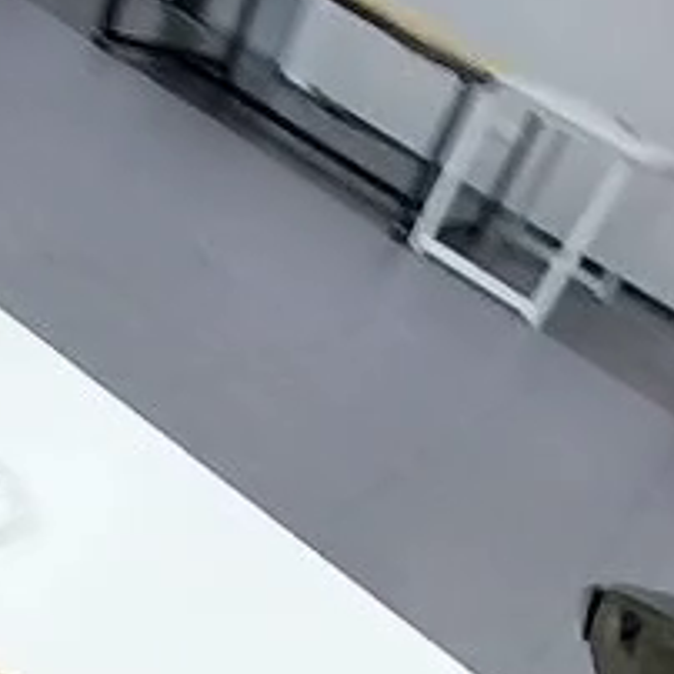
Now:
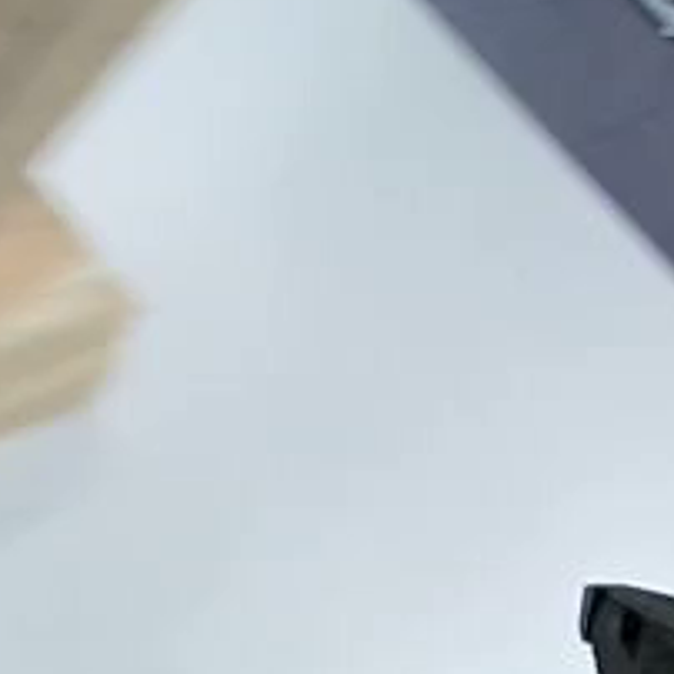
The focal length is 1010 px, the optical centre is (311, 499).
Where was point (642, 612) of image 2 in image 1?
on the gripper
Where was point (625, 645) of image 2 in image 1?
on the gripper
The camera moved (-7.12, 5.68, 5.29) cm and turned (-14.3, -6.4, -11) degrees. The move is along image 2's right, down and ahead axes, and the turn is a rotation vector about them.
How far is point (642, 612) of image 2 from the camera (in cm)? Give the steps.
Match in image 1: it moves with the camera, so can't triangulate
Depth ≈ 9.0 cm
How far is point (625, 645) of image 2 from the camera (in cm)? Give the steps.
Match in image 1: it moves with the camera, so can't triangulate
Depth ≈ 9.4 cm
